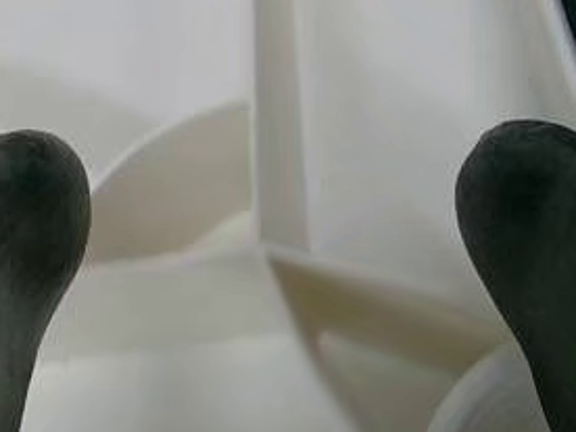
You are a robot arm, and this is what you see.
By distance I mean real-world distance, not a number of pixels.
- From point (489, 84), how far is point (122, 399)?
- 7.8 cm
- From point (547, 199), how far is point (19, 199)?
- 5.0 cm
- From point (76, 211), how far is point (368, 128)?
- 6.2 cm
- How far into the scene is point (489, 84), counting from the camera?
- 14.2 cm
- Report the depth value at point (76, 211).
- 9.7 cm
